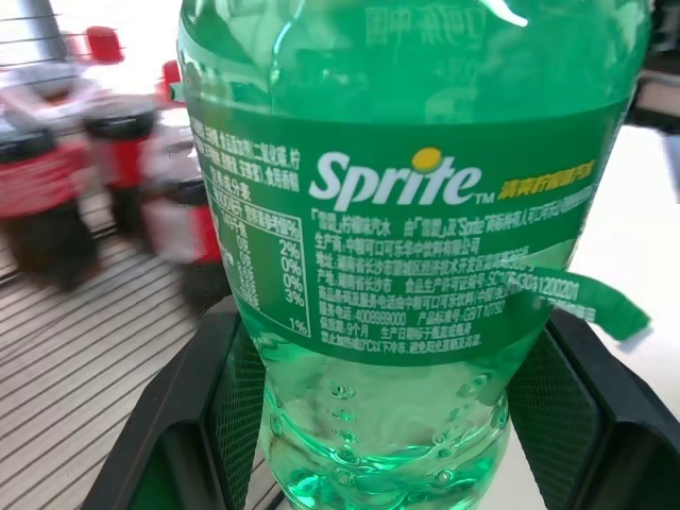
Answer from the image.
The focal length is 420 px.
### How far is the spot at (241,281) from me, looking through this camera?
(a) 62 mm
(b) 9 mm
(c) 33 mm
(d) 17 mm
(a)

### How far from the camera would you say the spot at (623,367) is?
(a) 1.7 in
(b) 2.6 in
(b)

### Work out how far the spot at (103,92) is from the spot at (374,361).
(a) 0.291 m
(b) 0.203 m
(a)

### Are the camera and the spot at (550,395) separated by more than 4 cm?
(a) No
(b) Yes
(b)

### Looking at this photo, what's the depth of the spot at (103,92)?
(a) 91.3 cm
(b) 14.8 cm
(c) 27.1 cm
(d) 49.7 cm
(c)

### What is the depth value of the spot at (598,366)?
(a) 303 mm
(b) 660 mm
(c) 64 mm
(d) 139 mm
(c)

